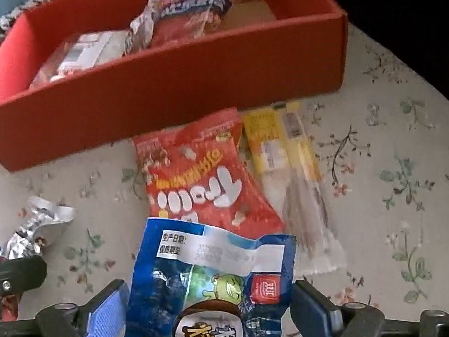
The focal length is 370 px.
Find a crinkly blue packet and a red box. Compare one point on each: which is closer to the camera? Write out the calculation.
Crinkly blue packet: at (209, 303), depth ≈ 12.8 cm
Red box: at (294, 55), depth ≈ 23.0 cm
Compare the depths: 12.8 < 23.0
Closer to the camera: crinkly blue packet
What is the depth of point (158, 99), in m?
0.246
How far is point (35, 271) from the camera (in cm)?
18.4
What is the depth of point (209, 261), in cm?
13.4
